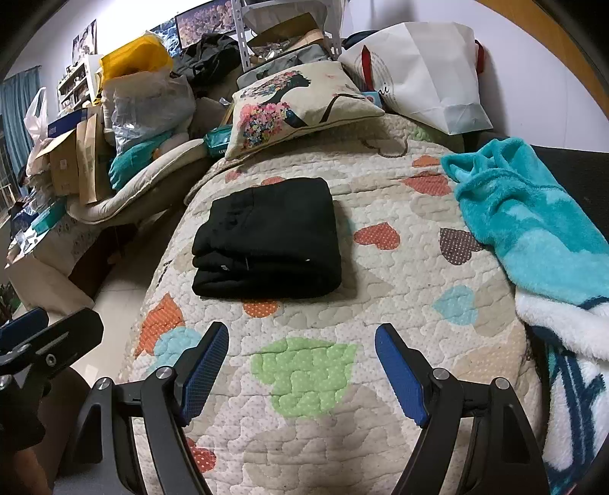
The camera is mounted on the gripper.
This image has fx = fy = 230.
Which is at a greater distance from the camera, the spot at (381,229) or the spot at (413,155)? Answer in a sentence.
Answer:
Between the spot at (413,155) and the spot at (381,229), the one that lies farther from the camera is the spot at (413,155).
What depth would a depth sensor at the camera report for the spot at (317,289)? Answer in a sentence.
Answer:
The camera is separated from the spot at (317,289) by 24.6 cm.
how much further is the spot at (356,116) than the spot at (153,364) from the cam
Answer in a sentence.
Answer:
Depth-wise, the spot at (356,116) exceeds the spot at (153,364) by 22.4 cm.
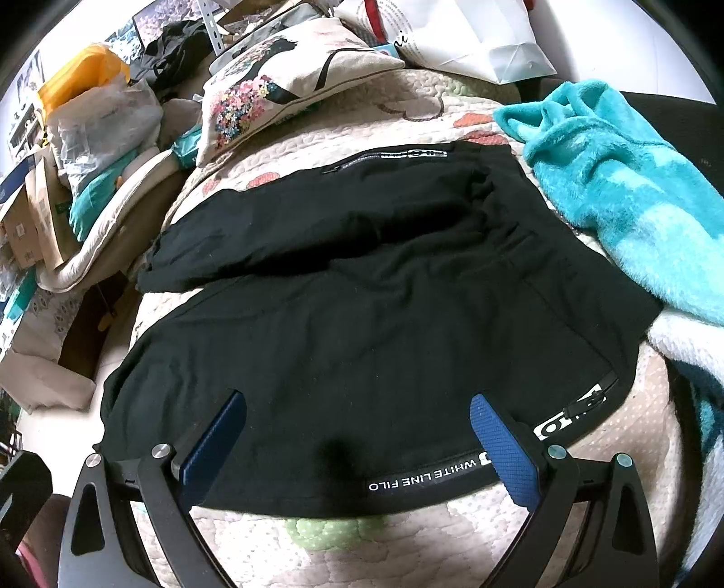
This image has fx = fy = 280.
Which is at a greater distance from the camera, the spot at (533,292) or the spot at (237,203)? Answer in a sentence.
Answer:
Between the spot at (237,203) and the spot at (533,292), the one that lies farther from the camera is the spot at (237,203).
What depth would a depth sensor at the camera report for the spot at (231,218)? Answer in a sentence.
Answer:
The camera is separated from the spot at (231,218) by 29.8 cm.
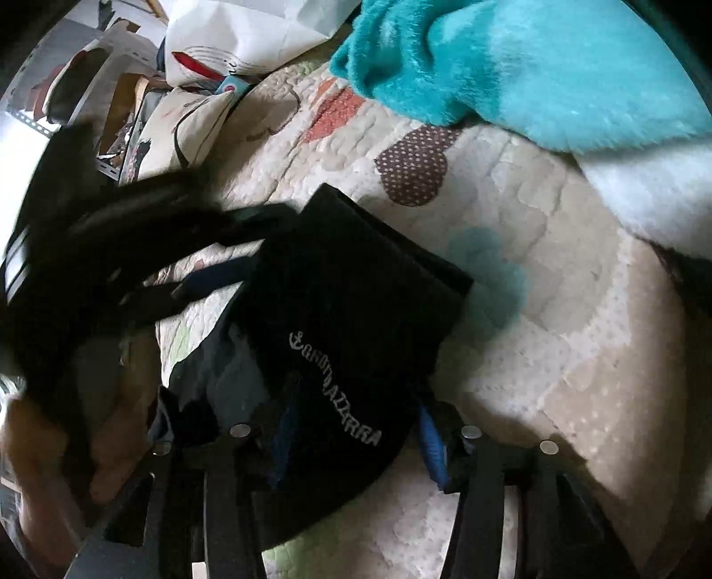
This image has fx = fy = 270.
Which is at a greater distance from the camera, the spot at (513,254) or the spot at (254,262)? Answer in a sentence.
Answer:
Between the spot at (254,262) and the spot at (513,254), the one that lies farther from the camera is the spot at (254,262).
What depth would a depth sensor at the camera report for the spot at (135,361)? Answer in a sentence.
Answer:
The camera is separated from the spot at (135,361) by 49.8 cm.
